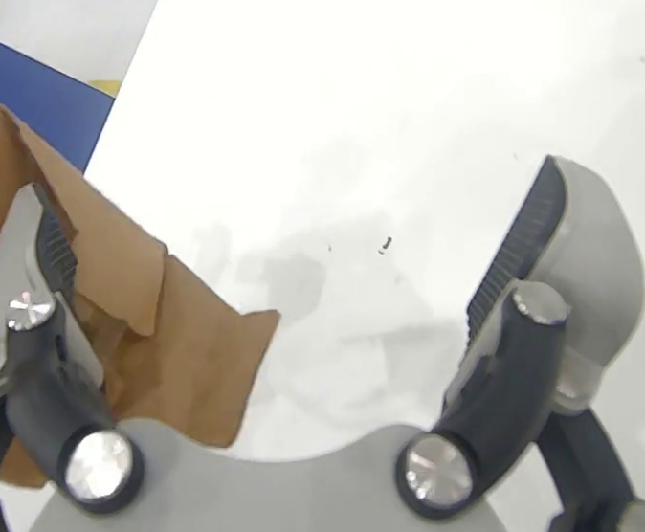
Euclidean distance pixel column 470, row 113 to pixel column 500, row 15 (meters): 0.069
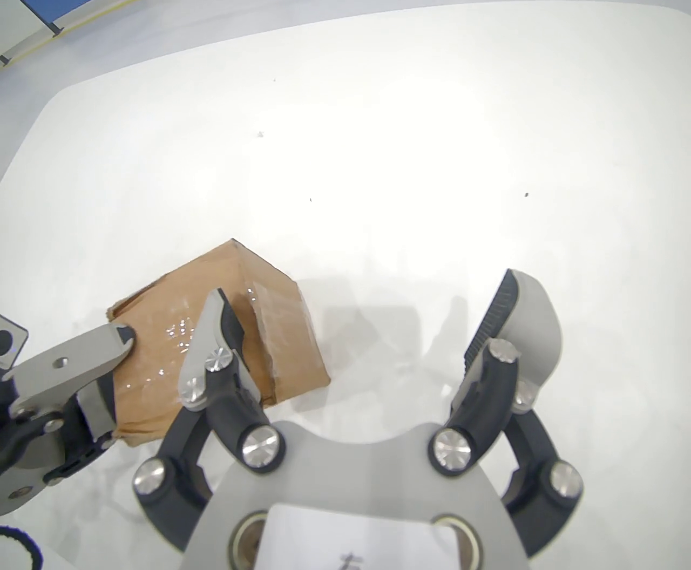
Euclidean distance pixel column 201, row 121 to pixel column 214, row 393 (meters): 0.335
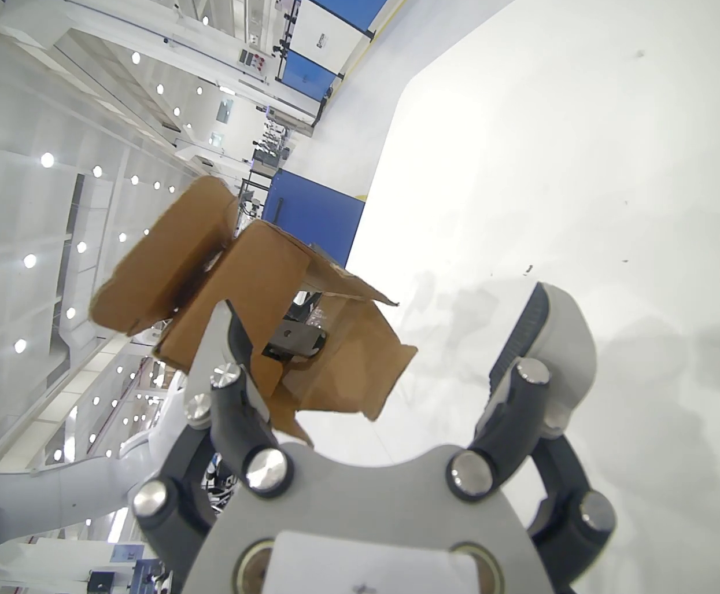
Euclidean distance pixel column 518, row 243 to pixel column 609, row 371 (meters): 0.139
